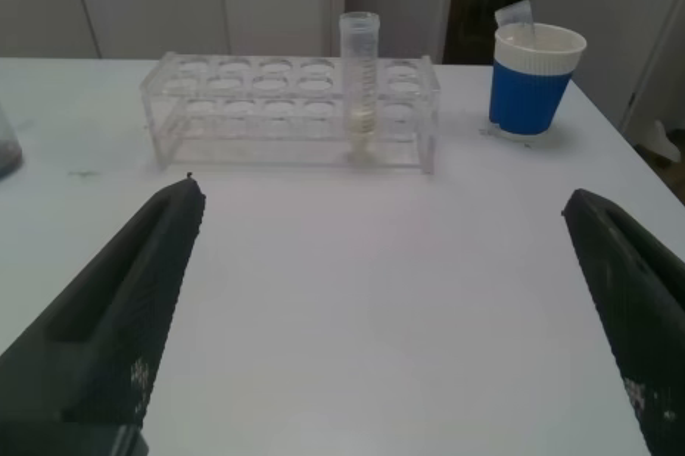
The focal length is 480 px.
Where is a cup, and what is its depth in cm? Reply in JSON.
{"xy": [539, 49], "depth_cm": 43.5}
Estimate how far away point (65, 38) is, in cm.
133.9
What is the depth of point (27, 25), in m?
1.265
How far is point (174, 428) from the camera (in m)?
0.239
